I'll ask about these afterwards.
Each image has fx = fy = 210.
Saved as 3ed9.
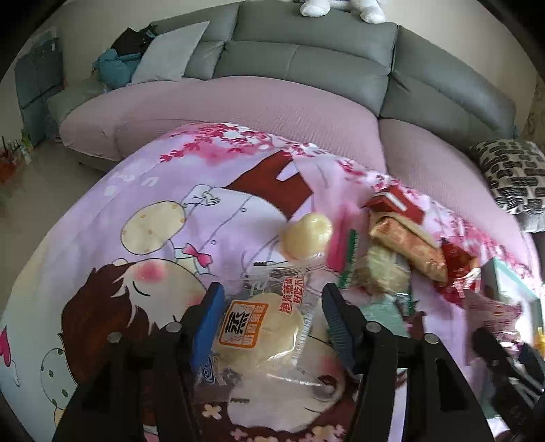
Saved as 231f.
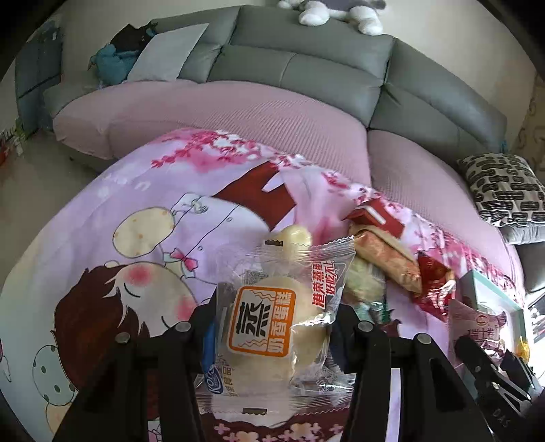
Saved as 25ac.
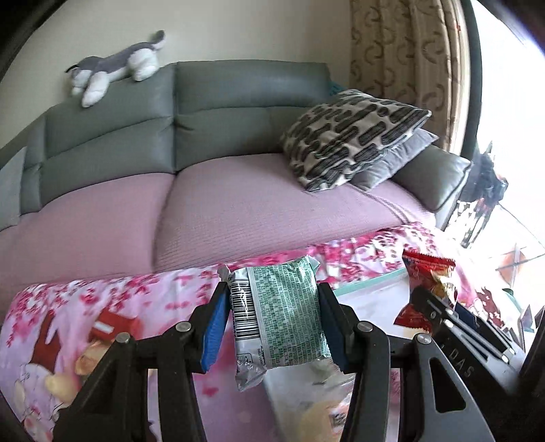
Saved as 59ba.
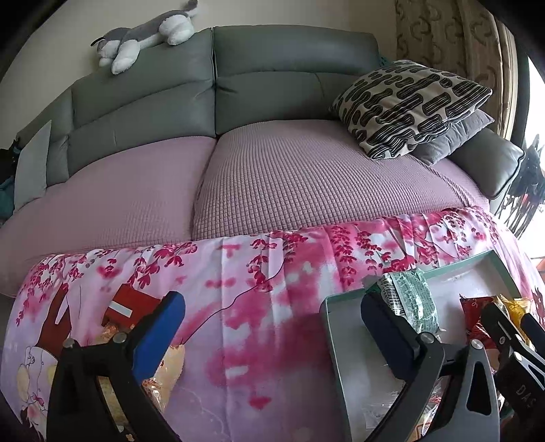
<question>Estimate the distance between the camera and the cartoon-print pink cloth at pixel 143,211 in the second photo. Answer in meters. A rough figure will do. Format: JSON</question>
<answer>{"value_m": 0.19}</answer>
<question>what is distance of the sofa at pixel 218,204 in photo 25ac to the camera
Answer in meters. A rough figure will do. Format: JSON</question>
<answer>{"value_m": 0.46}</answer>
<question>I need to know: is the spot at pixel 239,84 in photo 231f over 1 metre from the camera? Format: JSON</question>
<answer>{"value": false}</answer>
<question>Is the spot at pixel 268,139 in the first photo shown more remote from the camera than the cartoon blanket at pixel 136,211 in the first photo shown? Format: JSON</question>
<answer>{"value": true}</answer>
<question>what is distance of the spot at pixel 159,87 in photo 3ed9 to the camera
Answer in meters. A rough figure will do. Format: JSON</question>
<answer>{"value_m": 0.61}</answer>
